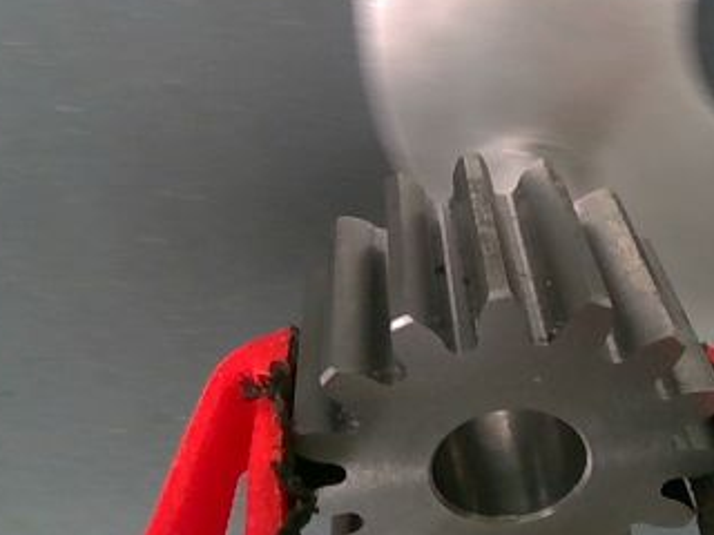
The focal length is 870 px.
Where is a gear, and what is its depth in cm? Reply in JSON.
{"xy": [512, 393], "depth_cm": 7.7}
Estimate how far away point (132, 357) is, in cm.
14.7
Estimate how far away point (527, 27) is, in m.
0.116
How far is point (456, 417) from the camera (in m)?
0.078
